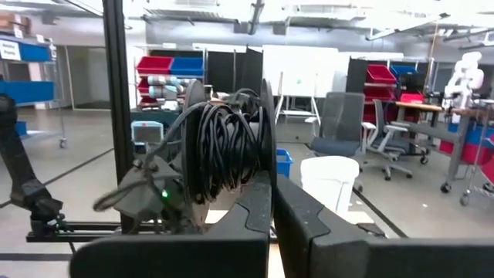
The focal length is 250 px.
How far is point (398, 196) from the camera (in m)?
2.742
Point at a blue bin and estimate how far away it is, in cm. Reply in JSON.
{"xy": [186, 66], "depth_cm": 369.5}
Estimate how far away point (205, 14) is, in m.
5.133
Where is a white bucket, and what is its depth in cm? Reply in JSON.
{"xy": [329, 173], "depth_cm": 179.7}
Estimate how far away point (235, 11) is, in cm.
496.6
